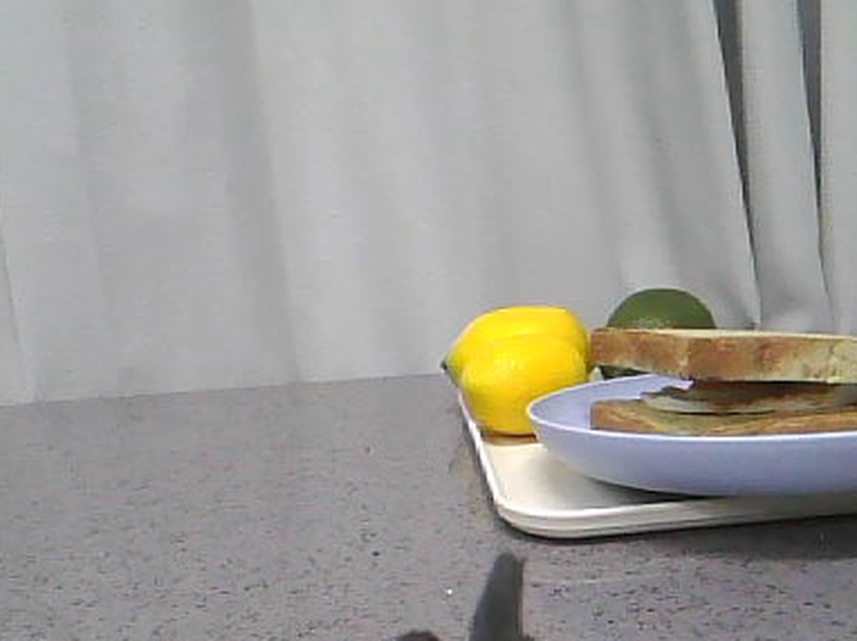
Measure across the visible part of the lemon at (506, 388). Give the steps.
Physical size ≈ 6.3 cm
Endpoints: (476, 419), (557, 338)
Size in the image = √((557 - 476)² + (419 - 338)²) = 115 px
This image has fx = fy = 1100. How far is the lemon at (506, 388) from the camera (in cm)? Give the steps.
Distance = focal length × physical size / size in the image = 1100 × 6.3 / 115 = 60.3 cm
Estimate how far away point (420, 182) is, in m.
0.756
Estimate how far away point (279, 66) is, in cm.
72.3
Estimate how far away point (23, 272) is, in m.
0.740
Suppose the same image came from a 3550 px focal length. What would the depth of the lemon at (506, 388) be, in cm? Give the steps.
Distance = focal length × physical size / size in the image = 3550 × 6.3 / 115 = 194.5 cm
